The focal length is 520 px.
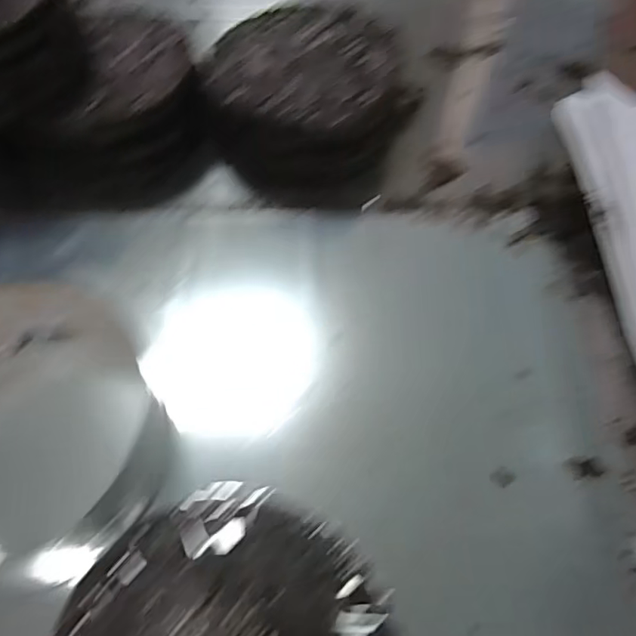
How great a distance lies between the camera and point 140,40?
54.6 centimetres

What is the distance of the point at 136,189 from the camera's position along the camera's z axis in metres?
0.543

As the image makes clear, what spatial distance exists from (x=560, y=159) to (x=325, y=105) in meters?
0.280

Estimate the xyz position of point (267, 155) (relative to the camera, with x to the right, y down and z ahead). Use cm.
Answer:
(-5.1, -16.2, 51.1)

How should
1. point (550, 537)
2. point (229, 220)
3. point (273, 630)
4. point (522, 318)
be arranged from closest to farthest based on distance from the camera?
point (273, 630), point (550, 537), point (522, 318), point (229, 220)

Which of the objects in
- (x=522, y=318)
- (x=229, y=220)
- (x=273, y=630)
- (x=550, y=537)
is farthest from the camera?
(x=229, y=220)

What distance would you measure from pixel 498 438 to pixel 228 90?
39.8cm

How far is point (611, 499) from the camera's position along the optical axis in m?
0.411

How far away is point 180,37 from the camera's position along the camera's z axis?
55.4 cm

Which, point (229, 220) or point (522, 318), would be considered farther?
point (229, 220)

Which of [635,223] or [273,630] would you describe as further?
[635,223]

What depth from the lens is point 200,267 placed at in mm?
507

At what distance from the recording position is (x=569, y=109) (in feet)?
1.922

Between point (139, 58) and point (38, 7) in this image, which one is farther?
point (139, 58)

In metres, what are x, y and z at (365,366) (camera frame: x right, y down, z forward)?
(0.044, 0.045, 0.492)

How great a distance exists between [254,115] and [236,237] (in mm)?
119

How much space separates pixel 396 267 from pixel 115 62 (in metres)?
0.354

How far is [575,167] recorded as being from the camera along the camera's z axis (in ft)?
1.832

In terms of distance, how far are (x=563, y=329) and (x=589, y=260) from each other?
0.088 m

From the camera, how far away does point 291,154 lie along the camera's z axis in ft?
1.666

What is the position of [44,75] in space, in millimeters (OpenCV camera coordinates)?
(-248, -219, 459)

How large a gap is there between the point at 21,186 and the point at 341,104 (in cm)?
33.5

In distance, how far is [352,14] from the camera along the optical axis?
0.561 metres
